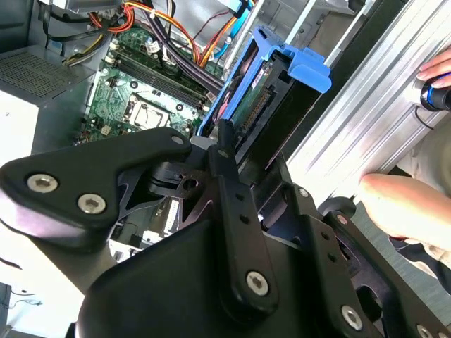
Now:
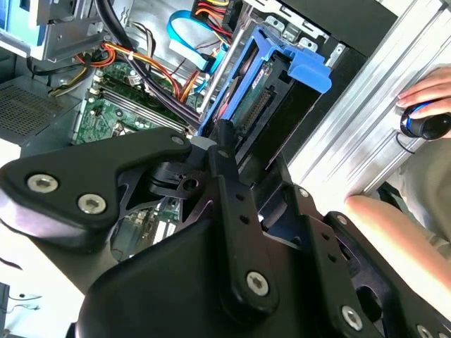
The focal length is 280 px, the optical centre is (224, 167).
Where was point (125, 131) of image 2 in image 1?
[140, 103]
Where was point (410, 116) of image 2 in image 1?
[432, 86]
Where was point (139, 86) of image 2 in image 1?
[155, 54]
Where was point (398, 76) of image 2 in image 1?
[418, 47]
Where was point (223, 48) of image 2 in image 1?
[248, 6]
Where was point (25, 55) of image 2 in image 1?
[46, 2]
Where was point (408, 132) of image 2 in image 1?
[428, 105]
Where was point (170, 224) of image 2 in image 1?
hidden
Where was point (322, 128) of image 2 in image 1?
[340, 102]
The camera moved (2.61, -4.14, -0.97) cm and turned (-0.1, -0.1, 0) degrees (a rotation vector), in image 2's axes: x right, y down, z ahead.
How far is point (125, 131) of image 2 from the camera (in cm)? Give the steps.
In image 1: (140, 103)
Lens distortion: small
Without the rotation = (140, 103) rotated by (0.1, 0.1, 0) degrees = (140, 103)
Disparity in y = 103 - 131 = -28 px
Pixels from centre = 103 - 167 = -64 px
Depth = (focal length * move down - pixels from centre * move ahead) / disparity = (280 * (-4.14) - (-64) * (-0.97)) / (-28) = (-1159.2 - 62.08) / (-28) = -1221.28 / (-28) = 43.6 cm
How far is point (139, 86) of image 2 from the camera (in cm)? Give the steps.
In image 1: (155, 54)
Lens distortion: small
Without the rotation = (155, 54) rotated by (0.1, 0.1, 0) degrees = (155, 53)
Disparity in y = 53 - 86 = -33 px
Pixels from centre = 53 - 167 = -114 px
Depth = (focal length * move down - pixels from centre * move ahead) / disparity = (280 * (-4.14) - (-114) * (-0.97)) / (-33) = (-1159.2 - 110.58) / (-33) = -1269.78 / (-33) = 38.5 cm
